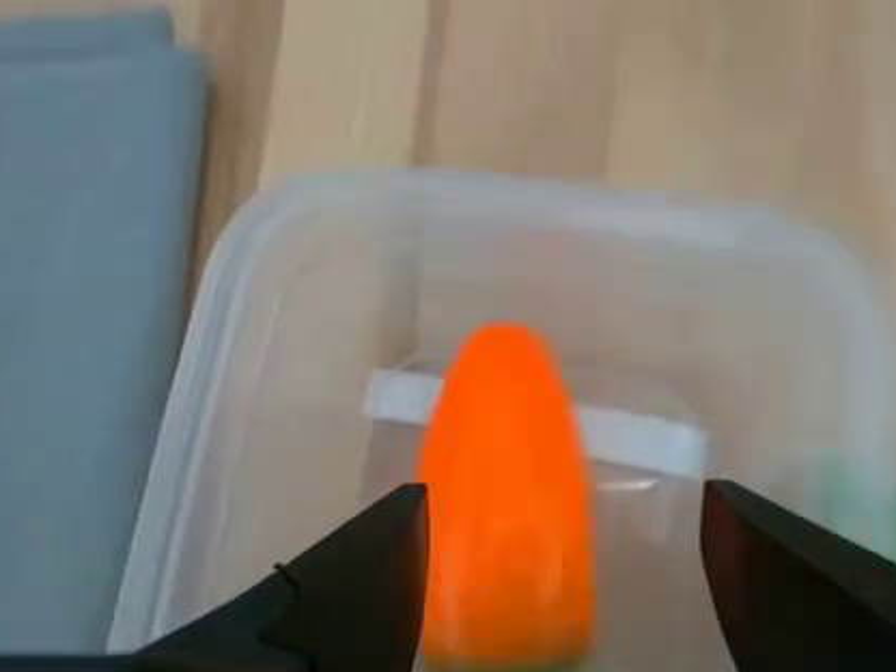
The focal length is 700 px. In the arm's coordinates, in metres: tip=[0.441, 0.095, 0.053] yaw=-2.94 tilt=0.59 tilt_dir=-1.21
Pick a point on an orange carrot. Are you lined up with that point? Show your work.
Orange carrot: at (505, 518)
Where the gripper would land: (565, 510)
Gap right in the picture ≈ -0.010 m
Gap up in the picture ≈ -0.001 m
Picture right, in the arm's axes = (cos(yaw), sin(yaw)) = (cos(-2.94), sin(-2.94)) = (-0.980, -0.200)
Picture up, in the arm's axes = (-sin(yaw), cos(yaw)) = (0.200, -0.980)
Move = gap right · picture right + gap up · picture up = -0.010 · (-0.980, -0.200) + (-0.001) · (0.200, -0.980) = (0.010, 0.003) m
Goal = tip + move = (0.441, 0.095) + (0.010, 0.003) = (0.451, 0.098) m
Distance to move = √(0.010² + 0.003²) = 0.010 m
Lined up (within 0.02 m)? 0.010 < 0.02, so yes
